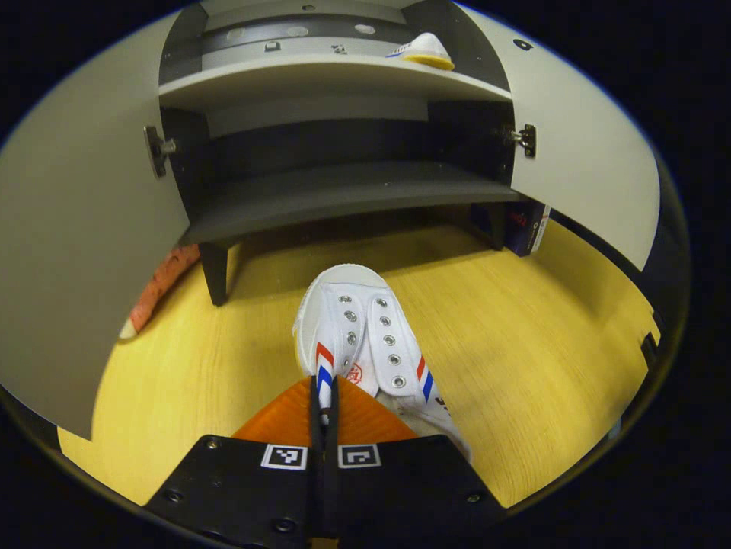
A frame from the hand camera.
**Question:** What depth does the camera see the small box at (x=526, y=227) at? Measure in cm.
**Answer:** Its depth is about 34.2 centimetres.

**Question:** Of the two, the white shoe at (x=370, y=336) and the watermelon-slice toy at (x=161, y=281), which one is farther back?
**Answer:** I'd go with the watermelon-slice toy.

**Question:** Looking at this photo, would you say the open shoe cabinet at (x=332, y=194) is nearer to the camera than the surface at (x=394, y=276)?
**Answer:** Yes.

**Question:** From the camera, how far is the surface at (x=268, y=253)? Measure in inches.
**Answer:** It's 15.0 inches away.

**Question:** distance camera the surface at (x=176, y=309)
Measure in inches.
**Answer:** I'd estimate 10.5 inches.

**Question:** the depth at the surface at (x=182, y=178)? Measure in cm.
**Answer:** Depth: 19.4 centimetres.

